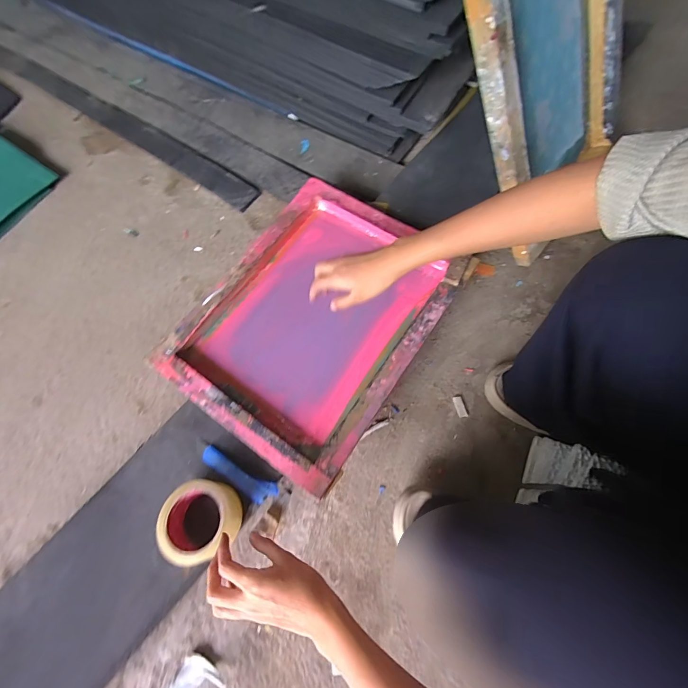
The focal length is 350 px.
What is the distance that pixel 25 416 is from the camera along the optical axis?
63.1cm

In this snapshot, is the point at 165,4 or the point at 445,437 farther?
the point at 165,4

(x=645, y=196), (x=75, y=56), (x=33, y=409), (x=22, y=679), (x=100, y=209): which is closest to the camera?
(x=645, y=196)

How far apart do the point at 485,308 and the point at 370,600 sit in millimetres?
532

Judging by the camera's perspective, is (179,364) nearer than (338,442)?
No

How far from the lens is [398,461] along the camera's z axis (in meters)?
0.59

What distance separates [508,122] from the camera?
1.673ft

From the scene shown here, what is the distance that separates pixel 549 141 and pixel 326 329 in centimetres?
55.4

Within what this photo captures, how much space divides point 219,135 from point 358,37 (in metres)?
0.38

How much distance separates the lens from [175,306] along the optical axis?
2.317 ft

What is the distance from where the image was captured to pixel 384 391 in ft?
1.76

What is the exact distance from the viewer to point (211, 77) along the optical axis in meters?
0.94

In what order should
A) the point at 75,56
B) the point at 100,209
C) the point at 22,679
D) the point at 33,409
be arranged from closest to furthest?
the point at 22,679, the point at 33,409, the point at 100,209, the point at 75,56

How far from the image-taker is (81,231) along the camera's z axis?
0.78 m

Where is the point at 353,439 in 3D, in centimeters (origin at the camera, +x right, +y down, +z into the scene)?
(1.4, 13.9, 51.5)

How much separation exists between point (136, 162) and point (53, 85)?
414mm

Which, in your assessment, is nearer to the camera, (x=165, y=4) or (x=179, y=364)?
(x=179, y=364)

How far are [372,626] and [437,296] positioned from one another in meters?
0.50

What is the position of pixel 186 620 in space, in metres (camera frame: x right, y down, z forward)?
(-0.229, 0.402, 0.512)

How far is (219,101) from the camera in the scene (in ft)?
2.94

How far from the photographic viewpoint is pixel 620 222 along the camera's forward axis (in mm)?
282

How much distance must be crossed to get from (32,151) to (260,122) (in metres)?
0.59

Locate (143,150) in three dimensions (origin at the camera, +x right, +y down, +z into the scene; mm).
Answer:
(-488, -470, 855)
